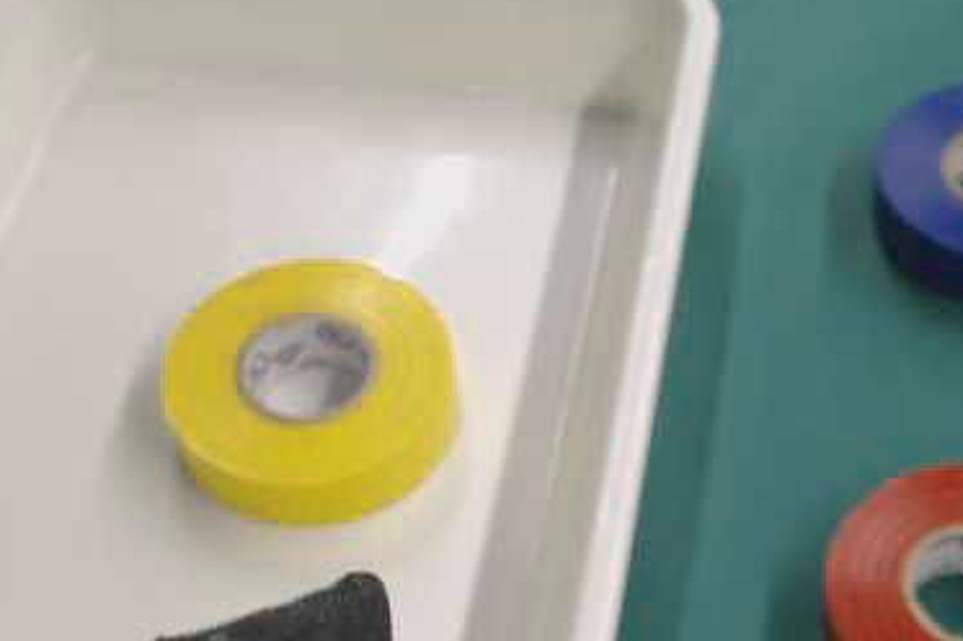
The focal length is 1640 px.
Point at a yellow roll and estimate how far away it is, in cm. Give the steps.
Pixel: (313, 386)
Opposite edges: (163, 391), (455, 391)
Span in the image = 455 - 163 = 292 px
True span ≈ 7.4 cm
Distance from the camera = focal length · true span / span in the image = 1640 · 7.4 / 292 = 41.6 cm
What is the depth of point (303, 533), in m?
0.419
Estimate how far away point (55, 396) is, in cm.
44.3
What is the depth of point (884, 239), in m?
0.478
